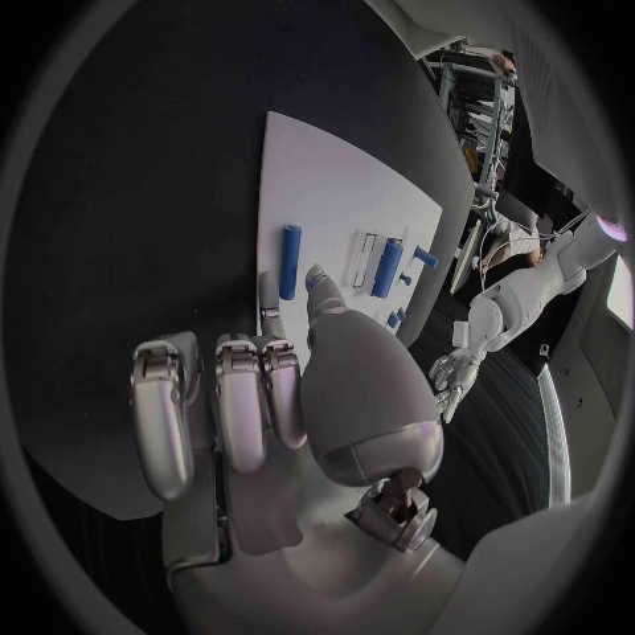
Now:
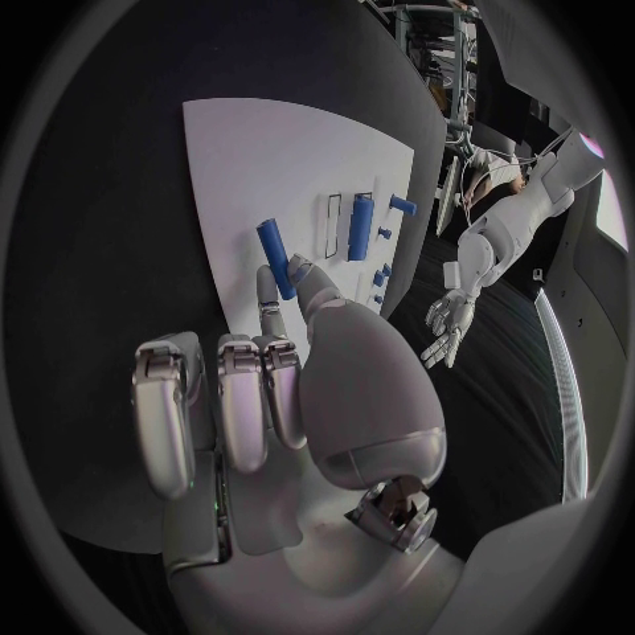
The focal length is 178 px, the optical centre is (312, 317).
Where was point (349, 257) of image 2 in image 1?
[373, 292]
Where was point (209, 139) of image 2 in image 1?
[282, 152]
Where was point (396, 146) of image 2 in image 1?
[427, 201]
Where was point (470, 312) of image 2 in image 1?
[473, 374]
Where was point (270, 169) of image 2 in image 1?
[324, 196]
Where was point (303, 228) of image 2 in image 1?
[340, 255]
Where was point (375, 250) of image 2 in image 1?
[394, 293]
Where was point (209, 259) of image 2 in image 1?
[259, 255]
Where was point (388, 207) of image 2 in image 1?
[412, 255]
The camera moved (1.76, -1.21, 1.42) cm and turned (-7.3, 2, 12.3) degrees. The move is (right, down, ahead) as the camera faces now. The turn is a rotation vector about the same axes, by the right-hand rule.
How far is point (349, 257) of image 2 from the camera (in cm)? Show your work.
Match in image 1: (373, 292)
Lens distortion: too large to triangulate
Depth by eye ≈ 21.0 cm
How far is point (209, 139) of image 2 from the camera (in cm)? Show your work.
Match in image 1: (282, 152)
Lens distortion: too large to triangulate
Depth by eye ≈ 7.7 cm
